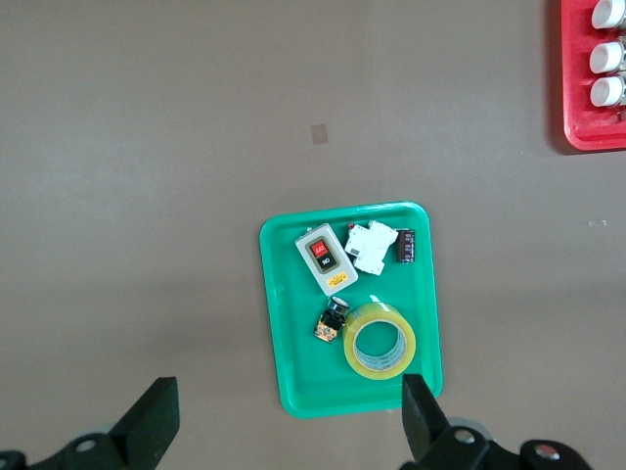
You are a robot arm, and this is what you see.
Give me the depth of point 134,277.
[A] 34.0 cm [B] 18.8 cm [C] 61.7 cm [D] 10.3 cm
C
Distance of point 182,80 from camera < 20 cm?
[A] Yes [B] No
B
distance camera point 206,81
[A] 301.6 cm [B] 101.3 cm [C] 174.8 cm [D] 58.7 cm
D
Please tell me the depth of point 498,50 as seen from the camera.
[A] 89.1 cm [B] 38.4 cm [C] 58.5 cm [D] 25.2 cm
C
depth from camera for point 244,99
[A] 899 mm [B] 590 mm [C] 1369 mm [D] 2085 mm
B
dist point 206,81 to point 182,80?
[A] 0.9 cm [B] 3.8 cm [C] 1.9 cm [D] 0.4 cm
B
